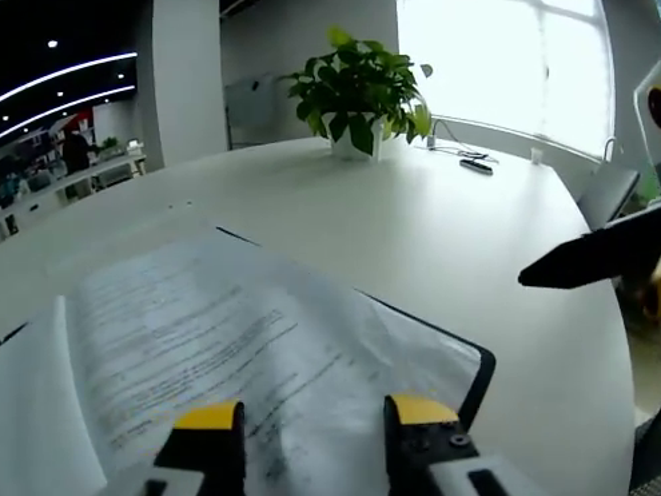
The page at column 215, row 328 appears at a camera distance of 15.9 cm.
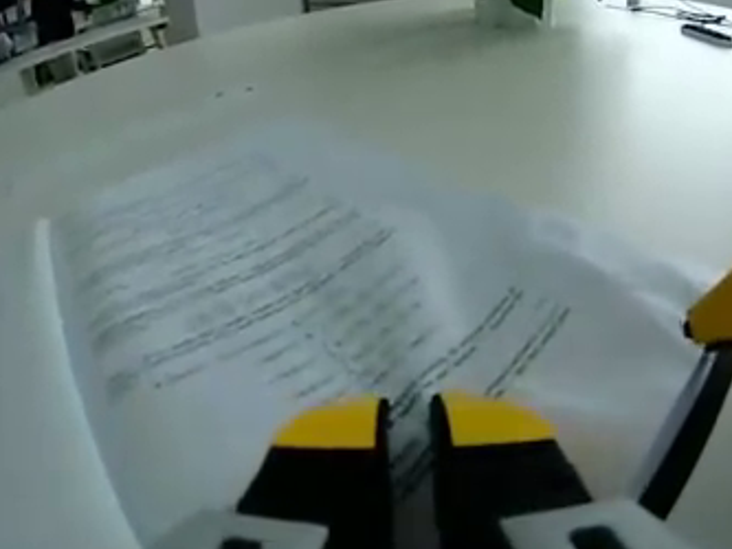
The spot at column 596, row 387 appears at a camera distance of 11.9 cm.
